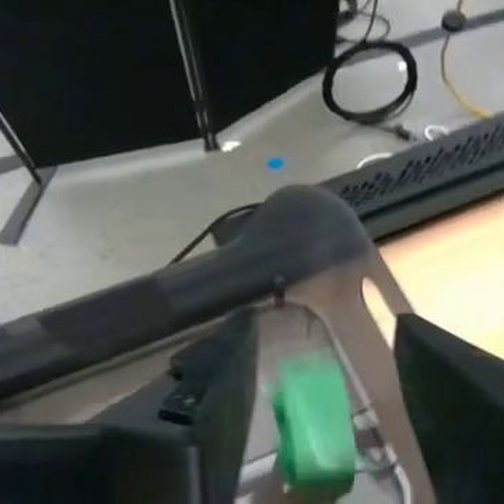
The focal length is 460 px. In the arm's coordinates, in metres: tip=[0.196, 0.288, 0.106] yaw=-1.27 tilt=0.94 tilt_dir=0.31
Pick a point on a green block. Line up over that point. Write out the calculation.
Green block: pixel (310, 419)
Going straight down, the gripper lands at: (324, 390)
Gap right in the image ≈ -0.005 m
Gap up in the image ≈ -0.009 m
Image right, in the arm's axes = (cos(yaw), sin(yaw)) = (cos(-1.27), sin(-1.27)) = (0.296, -0.955)
Image up, in the arm's axes = (-sin(yaw), cos(yaw)) = (0.955, 0.296)
Move = gap right × image right + gap up × image up = -0.005 × (0.296, -0.955) + (-0.009) × (0.955, 0.296) = (-0.010, 0.002) m
New position = tip + move = (0.196, 0.288) + (-0.010, 0.002) = (0.186, 0.290) m
Distance to move = √((-0.010)² + 0.002²) = 0.010 m
Lined up before moving (within 0.02 m)? 0.010 < 0.02, so yes
